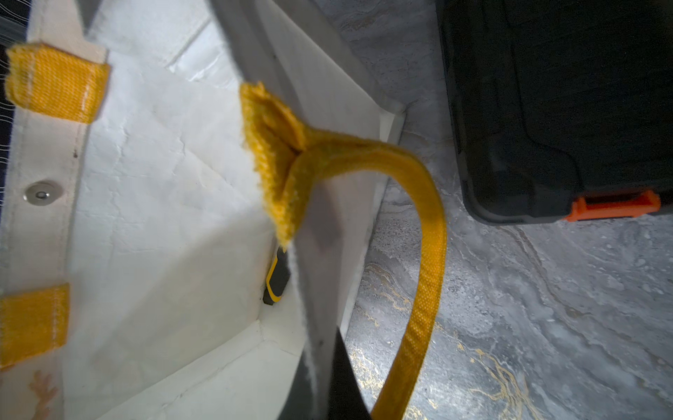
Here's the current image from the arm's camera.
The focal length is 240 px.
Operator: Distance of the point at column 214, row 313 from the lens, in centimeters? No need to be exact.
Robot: 29 centimeters
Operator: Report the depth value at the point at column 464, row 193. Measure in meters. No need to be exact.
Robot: 0.19 meters
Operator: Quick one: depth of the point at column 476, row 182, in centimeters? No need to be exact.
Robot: 17 centimeters
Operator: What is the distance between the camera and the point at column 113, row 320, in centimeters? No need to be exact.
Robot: 22 centimeters
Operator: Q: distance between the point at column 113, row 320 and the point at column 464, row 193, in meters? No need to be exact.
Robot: 0.33 meters
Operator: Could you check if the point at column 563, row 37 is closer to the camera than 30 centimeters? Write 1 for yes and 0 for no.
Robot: 1
